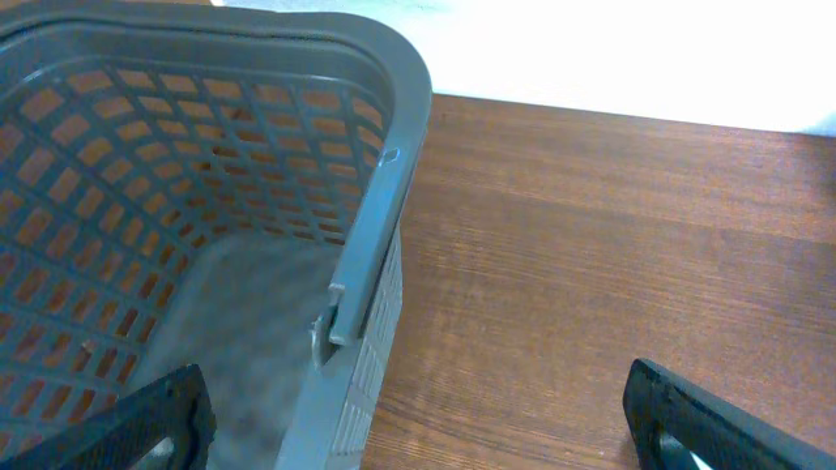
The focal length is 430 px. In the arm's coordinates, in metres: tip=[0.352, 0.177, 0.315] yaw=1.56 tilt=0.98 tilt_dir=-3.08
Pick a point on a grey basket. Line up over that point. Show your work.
Grey basket: at (213, 128)
Where the gripper would land: (457, 452)
Offset right in the picture ≈ -0.188 m
Offset up in the picture ≈ 0.232 m
Picture right, in the arm's axes = (cos(yaw), sin(yaw)) = (cos(1.56), sin(1.56)) = (0.011, 1.000)
Picture up, in the arm's axes = (-sin(yaw), cos(yaw)) = (-1.000, 0.011)
Move = offset right × picture right + offset up × picture up = -0.188 × (0.011, 1.000) + 0.232 × (-1.000, 0.011) = (-0.234, -0.185) m
Target = tip + move = (0.352, 0.177) + (-0.234, -0.185) = (0.118, -0.008) m
Length of the move = √((-0.234)² + (-0.185)²) = 0.298 m
Lined up before the move (within 0.02 m)? 0.298 ≥ 0.02, so no
